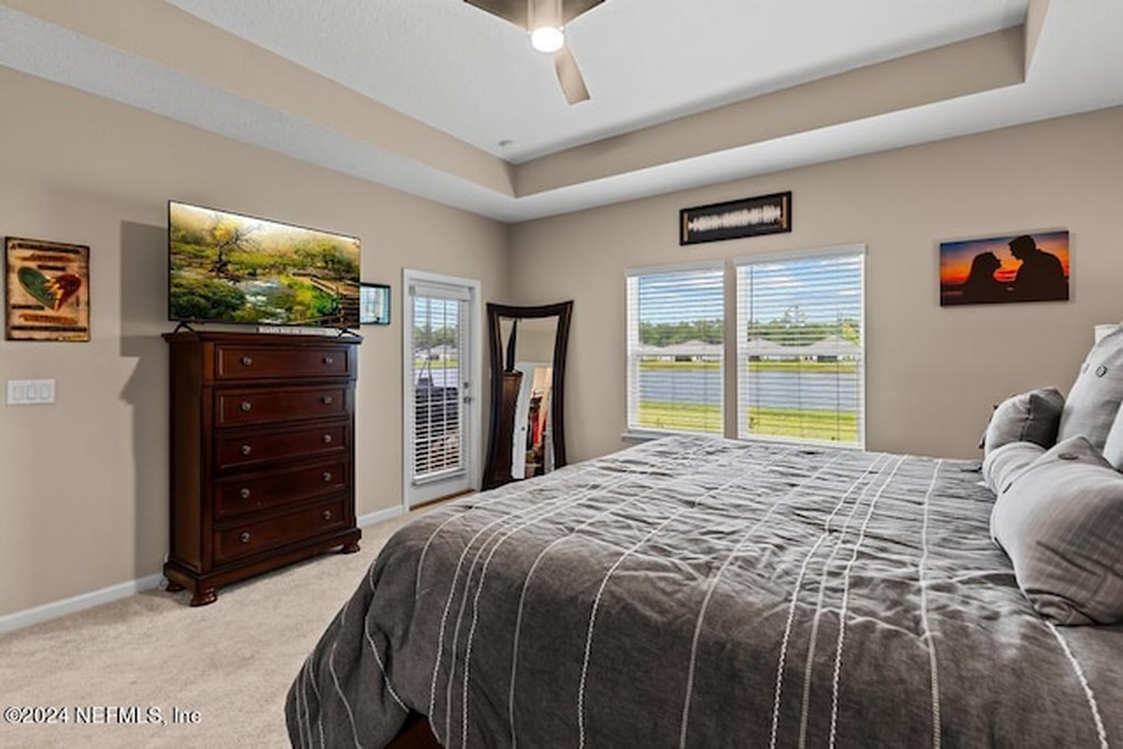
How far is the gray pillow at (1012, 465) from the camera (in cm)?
174.3
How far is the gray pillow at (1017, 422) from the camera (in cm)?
202.0
